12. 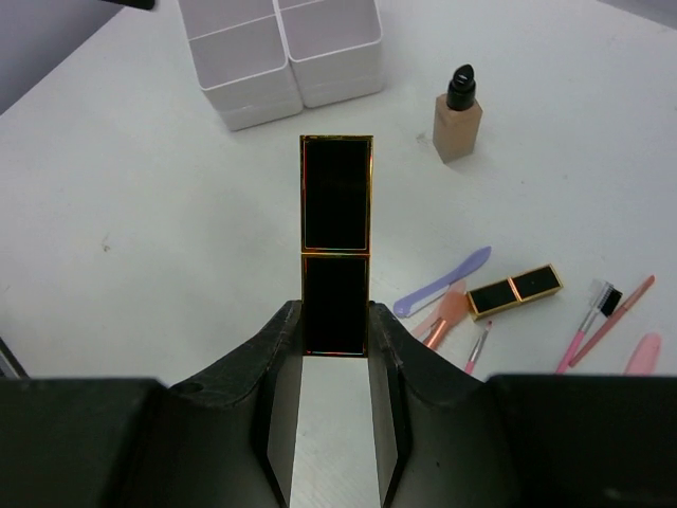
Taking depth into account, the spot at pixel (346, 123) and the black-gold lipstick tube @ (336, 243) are 35 centimeters apart.
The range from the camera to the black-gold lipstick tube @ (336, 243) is 13 centimeters.
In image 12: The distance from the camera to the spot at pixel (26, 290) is 44 centimeters.
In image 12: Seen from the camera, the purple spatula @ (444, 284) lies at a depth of 37 centimeters.
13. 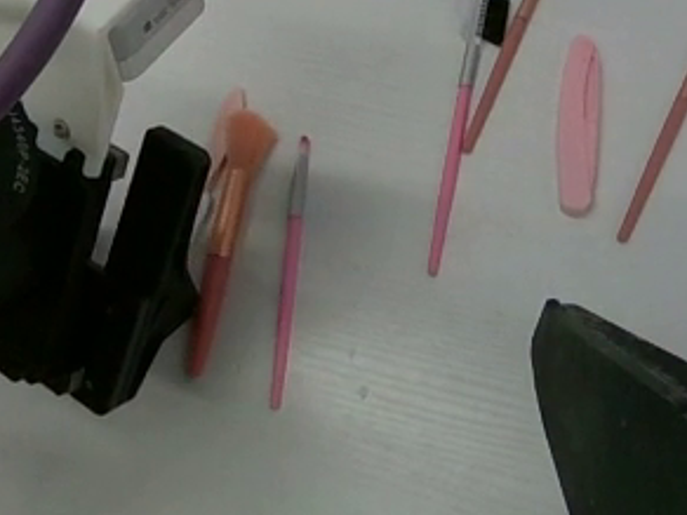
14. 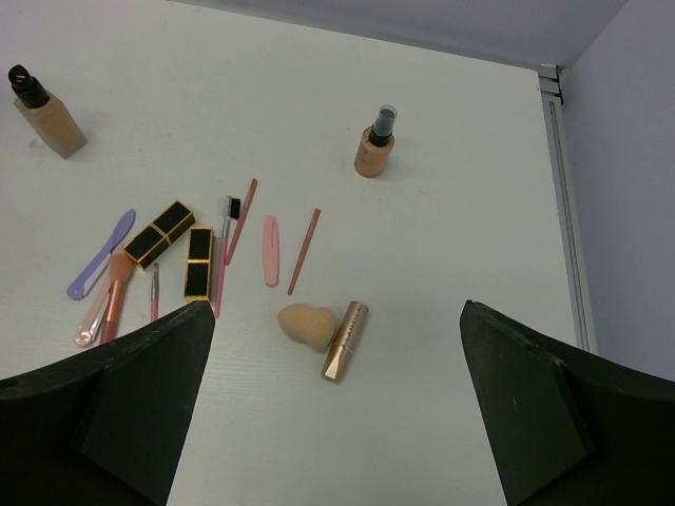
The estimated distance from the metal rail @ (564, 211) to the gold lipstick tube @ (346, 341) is 34 centimeters.
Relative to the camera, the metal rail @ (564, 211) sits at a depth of 53 centimeters.
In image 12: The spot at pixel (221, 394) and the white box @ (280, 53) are 43 centimeters apart.
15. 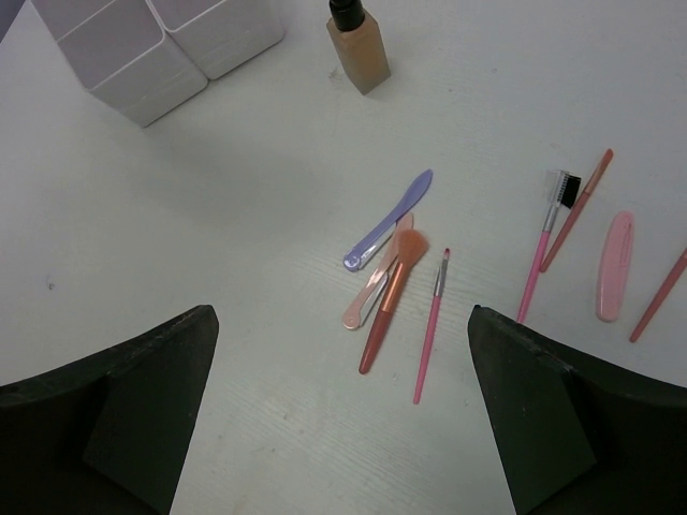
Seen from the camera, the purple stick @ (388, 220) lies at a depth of 35 centimeters.
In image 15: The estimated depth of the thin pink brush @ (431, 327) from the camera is 32 centimeters.
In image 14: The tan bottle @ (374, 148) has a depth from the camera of 45 centimeters.
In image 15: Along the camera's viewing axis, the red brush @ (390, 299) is 33 centimeters out.
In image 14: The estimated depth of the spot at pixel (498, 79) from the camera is 59 centimeters.
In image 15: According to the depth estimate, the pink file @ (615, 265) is 29 centimeters from the camera.
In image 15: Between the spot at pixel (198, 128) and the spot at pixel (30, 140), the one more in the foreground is the spot at pixel (198, 128).
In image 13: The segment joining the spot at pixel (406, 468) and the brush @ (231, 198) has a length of 13 centimeters.
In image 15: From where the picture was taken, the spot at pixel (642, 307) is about 28 centimeters away.
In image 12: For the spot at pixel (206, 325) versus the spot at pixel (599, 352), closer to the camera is the spot at pixel (599, 352).
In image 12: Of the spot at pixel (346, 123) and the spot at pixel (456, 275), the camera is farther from the spot at pixel (346, 123).
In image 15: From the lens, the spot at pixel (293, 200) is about 38 centimeters away.
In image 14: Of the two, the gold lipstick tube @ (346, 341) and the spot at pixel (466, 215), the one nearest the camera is the gold lipstick tube @ (346, 341).
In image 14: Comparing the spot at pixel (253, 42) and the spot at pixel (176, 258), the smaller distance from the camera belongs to the spot at pixel (176, 258).
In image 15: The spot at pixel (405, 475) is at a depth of 30 centimeters.
